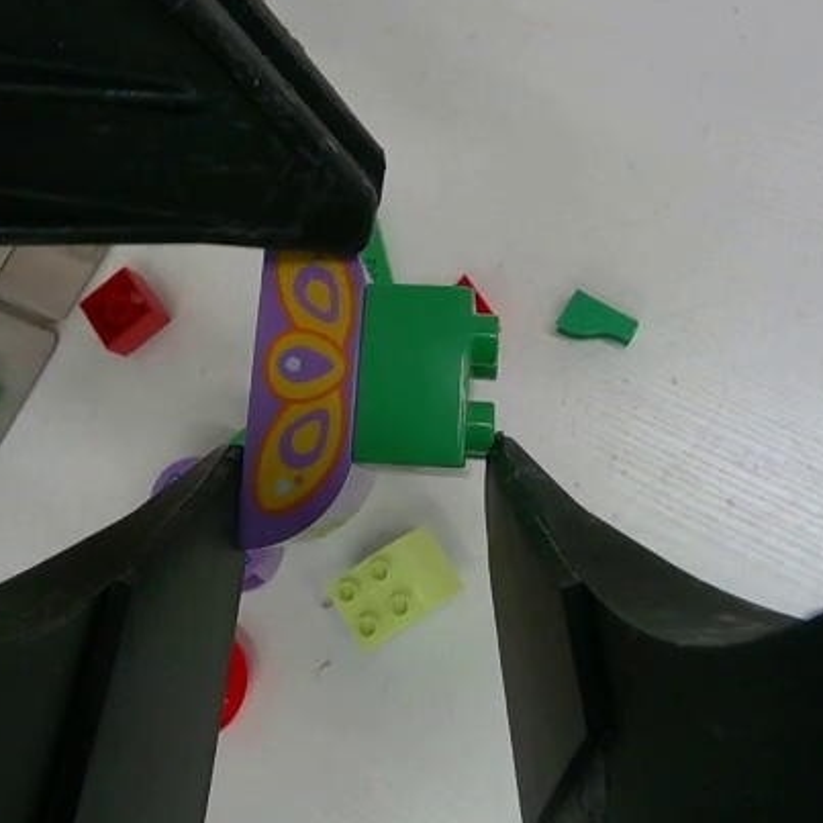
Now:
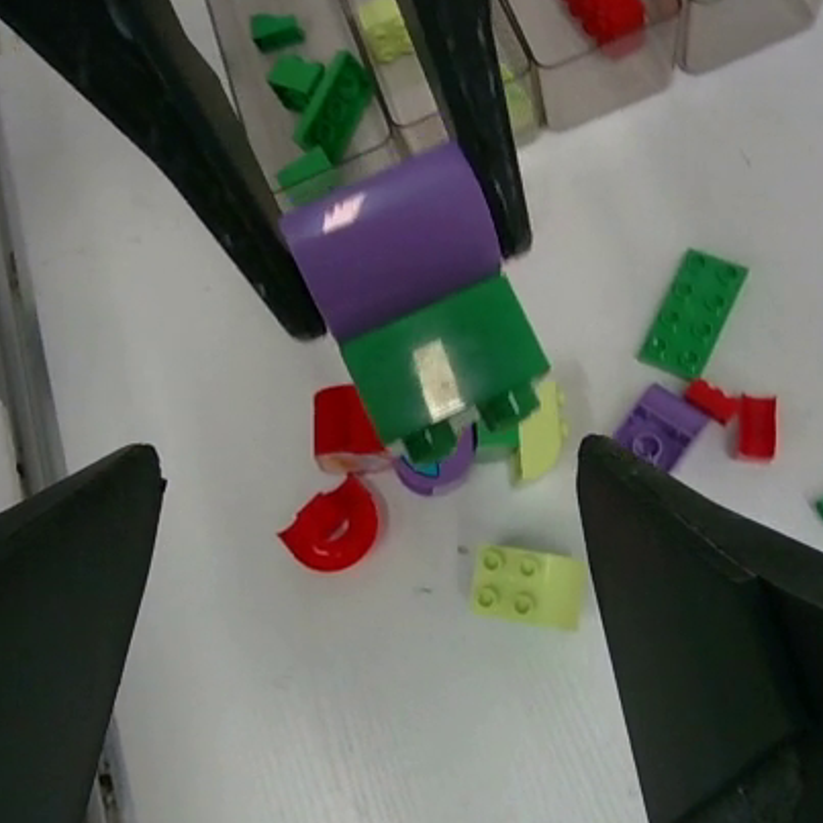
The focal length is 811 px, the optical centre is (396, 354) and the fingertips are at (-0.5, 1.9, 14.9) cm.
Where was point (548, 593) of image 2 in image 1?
[413, 577]
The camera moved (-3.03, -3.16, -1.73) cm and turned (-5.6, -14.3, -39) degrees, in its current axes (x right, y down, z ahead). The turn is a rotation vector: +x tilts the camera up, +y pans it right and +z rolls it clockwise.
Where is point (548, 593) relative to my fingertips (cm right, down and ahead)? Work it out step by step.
Match in image 1: (413, 577)
Lens distortion: small
Without the rotation = (413, 577) rotated by (5.6, 14.3, 39) degrees = (483, 529)
Disparity in x = 483 − 548 = -65 px
Pixels from centre = 483 − 396 = 87 px
Depth = (focal length × move right − pixels from centre × move ahead) ÷ disparity = (811 × (-3.03) − 87 × (-1.73)) ÷ (-65) = (-2457.33 − (-150.51)) ÷ (-65) = -2306.82 ÷ (-65) = 35.5 cm
Right of the camera = (x − centre x) × depth ÷ focal length = (548 − 396) × 35.5 ÷ 811 = 6.7 cm
Down from the camera = (y − centre y) × depth ÷ focal length = (593 − 354) × 35.5 ÷ 811 = 10.5 cm
Offset = (right, down, depth) − fingertips = (6.7, 10.5, 35.5) − (-0.5, 1.9, 14.9) = (7.2, 8.6, 20.6) cm
Would the fingertips close on that exact spot? no
